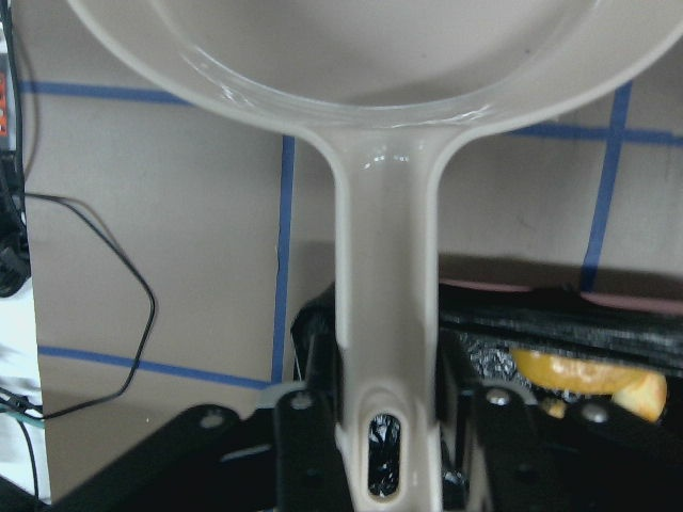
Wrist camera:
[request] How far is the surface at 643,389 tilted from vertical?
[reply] 74 deg
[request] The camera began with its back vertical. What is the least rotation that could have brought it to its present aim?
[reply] 78 deg
